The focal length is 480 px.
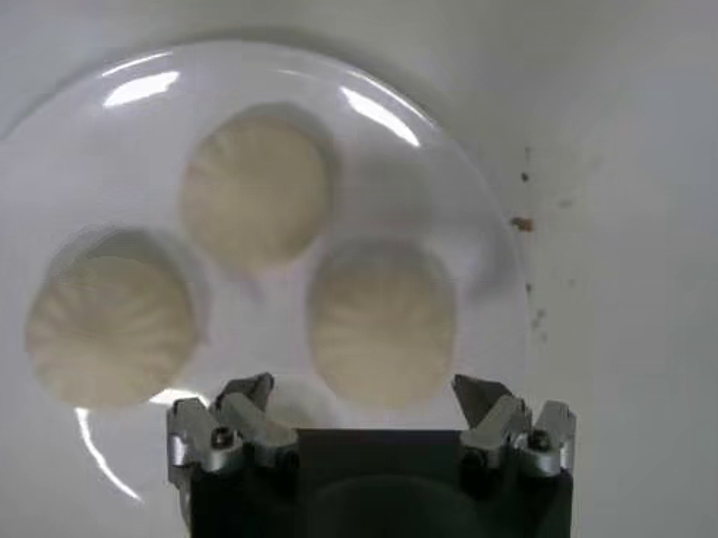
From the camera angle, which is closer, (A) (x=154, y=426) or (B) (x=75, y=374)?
(B) (x=75, y=374)

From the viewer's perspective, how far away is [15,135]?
0.233 meters

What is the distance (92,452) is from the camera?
0.251 m

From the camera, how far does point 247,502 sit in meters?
0.126

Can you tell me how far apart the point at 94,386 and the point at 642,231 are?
0.329 meters

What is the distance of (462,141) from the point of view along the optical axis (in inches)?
11.52

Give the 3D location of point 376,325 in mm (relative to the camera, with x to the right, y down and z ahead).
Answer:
(10, 33, 279)

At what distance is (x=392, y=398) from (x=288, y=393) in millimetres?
60

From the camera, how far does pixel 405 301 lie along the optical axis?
281 millimetres

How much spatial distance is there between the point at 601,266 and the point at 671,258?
4.8 cm

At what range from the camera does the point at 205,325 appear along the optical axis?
26.6 centimetres

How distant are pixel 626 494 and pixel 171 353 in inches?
11.34

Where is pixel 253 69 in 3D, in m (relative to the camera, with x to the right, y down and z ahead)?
(-0.055, -0.105, 0.249)

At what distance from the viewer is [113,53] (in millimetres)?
267

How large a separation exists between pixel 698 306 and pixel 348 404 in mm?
231

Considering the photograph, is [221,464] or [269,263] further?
[269,263]

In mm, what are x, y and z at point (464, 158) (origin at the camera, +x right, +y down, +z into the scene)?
(57, -60, 265)

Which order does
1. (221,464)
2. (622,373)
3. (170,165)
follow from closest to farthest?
1. (221,464)
2. (170,165)
3. (622,373)

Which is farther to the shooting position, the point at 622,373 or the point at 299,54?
the point at 622,373

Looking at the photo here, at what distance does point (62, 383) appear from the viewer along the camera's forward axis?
0.230m

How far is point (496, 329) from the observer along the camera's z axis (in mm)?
282

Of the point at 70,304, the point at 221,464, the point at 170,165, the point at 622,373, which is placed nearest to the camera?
the point at 221,464

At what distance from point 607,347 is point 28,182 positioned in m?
0.344
